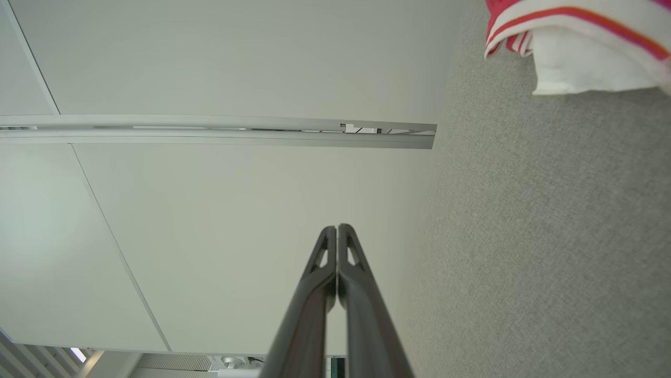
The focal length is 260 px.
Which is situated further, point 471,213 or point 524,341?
point 471,213

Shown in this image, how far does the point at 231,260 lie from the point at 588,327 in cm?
86.2

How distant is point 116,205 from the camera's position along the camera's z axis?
2.513 ft

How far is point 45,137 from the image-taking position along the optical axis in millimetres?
686

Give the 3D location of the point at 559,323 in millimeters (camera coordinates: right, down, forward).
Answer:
(131, 67, 147)

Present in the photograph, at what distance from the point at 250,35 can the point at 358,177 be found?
0.427 meters

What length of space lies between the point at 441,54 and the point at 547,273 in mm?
597

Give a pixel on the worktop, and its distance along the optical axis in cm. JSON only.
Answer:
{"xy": [550, 237], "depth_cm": 15.6}

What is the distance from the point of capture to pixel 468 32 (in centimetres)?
27.2

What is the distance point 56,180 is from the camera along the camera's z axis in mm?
741

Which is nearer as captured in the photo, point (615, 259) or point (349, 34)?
point (615, 259)

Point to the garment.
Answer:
(577, 42)

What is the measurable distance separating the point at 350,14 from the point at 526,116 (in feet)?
1.763

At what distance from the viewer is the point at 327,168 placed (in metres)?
0.720

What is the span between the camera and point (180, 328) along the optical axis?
96.7 centimetres

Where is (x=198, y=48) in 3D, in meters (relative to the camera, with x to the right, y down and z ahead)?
(-0.324, -0.380, 0.602)

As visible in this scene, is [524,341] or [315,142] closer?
[524,341]

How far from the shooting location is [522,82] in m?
0.186

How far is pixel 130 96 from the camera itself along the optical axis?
65.2cm
